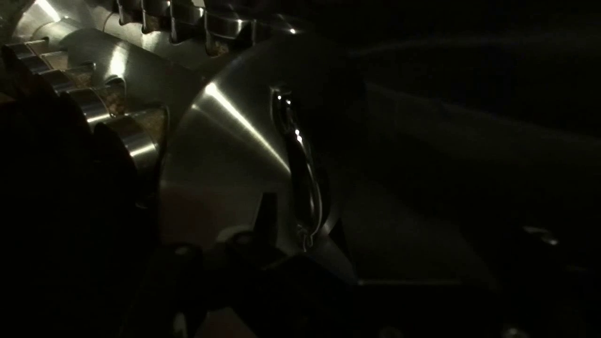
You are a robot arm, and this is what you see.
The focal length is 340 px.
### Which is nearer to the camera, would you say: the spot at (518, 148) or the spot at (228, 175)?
The spot at (228, 175).

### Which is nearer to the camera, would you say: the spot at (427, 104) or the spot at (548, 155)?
The spot at (548, 155).

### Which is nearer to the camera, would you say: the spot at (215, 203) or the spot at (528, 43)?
The spot at (215, 203).

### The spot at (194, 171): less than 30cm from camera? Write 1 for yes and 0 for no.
1

